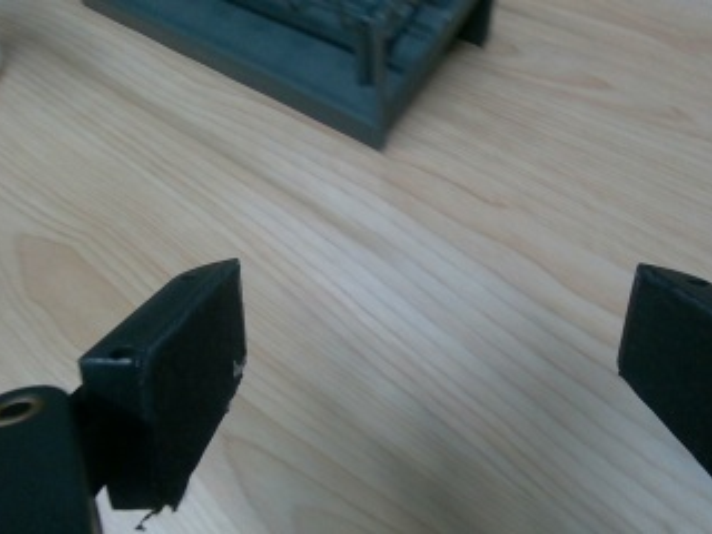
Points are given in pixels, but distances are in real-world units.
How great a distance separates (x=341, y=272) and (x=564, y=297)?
80 millimetres

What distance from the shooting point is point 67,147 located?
230 millimetres

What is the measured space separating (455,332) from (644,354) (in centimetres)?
7.9

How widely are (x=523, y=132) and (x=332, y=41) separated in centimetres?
9.6

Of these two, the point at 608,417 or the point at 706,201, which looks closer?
the point at 608,417

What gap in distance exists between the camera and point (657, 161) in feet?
0.64

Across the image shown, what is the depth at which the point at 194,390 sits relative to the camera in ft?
0.25

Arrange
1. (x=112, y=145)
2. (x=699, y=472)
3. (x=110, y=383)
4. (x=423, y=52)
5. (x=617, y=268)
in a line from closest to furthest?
(x=110, y=383) < (x=699, y=472) < (x=617, y=268) < (x=423, y=52) < (x=112, y=145)

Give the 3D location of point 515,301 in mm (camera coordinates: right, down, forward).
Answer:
(56, 12, 166)

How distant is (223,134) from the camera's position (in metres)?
0.23

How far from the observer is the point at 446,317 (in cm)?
16.6

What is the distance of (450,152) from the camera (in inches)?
8.19

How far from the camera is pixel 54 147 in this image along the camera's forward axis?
0.23 meters

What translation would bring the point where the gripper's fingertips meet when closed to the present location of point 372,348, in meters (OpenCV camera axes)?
(-0.010, 0.021, 0.050)

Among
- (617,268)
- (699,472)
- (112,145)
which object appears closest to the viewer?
(699,472)

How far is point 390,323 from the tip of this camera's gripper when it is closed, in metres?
0.06

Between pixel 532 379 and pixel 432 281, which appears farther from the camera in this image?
pixel 432 281

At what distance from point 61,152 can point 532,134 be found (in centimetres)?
21.4

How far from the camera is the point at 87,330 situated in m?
0.17

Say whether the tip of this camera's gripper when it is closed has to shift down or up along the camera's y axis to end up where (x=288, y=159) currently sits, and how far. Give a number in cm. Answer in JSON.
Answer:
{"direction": "up", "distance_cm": 5.4}

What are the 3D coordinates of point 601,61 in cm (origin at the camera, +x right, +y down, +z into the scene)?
(12.4, -10.3, 23.4)

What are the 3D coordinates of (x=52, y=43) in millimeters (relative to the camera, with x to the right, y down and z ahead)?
(-171, -126, 281)

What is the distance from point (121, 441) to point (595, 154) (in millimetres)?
202

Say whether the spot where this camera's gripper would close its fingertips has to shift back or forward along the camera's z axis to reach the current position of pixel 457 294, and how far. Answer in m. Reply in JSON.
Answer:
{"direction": "forward", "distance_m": 0.058}

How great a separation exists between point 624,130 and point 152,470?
0.723 feet

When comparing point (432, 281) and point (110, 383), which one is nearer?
point (110, 383)

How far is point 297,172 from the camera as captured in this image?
0.686 feet
